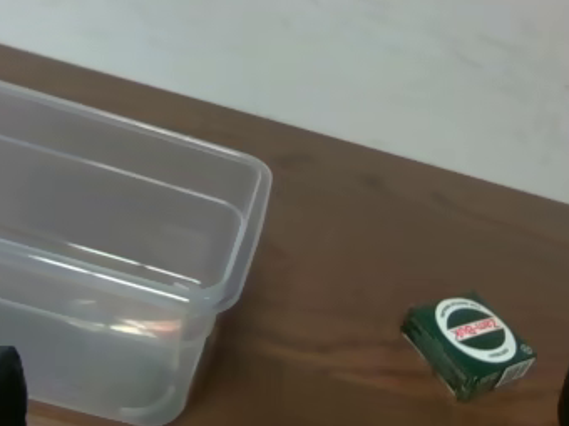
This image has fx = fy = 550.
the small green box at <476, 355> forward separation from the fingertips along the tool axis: 8 inches.
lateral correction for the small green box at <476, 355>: Right.
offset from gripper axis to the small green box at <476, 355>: Right by 4 inches, then down by 6 inches.
